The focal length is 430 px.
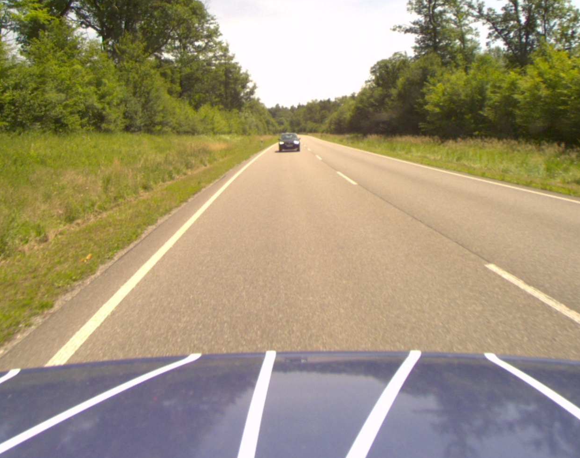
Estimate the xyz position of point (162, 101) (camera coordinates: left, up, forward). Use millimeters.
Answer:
(8862, 8741, 27856)

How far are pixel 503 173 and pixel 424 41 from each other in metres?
46.1

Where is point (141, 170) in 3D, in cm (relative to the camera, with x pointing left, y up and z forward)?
(539, 213, 1501)

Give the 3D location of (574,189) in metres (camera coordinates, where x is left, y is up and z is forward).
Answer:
(-7.88, 1.18, 12.32)

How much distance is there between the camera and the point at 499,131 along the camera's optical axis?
27843mm

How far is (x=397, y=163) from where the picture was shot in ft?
70.3

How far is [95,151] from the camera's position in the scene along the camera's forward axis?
630 inches

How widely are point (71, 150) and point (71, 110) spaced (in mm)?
3761

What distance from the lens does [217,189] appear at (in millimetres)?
13028

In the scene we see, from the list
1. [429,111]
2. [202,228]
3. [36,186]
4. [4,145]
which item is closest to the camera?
[202,228]

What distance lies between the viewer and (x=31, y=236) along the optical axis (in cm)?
705

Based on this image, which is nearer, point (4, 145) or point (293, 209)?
point (293, 209)

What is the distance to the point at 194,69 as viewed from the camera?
208 ft

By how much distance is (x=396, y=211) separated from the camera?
9.11 m

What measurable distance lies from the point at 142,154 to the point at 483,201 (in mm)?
14897

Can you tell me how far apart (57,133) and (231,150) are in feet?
51.1

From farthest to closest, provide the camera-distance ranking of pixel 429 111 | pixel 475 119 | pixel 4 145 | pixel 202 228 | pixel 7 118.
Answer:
pixel 429 111 → pixel 475 119 → pixel 7 118 → pixel 4 145 → pixel 202 228

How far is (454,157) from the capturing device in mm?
21363

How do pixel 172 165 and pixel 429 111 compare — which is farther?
pixel 429 111

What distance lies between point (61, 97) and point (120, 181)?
303 inches

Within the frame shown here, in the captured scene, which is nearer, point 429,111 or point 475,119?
point 475,119

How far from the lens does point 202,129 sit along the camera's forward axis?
43.4 metres

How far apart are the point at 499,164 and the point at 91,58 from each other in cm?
2110
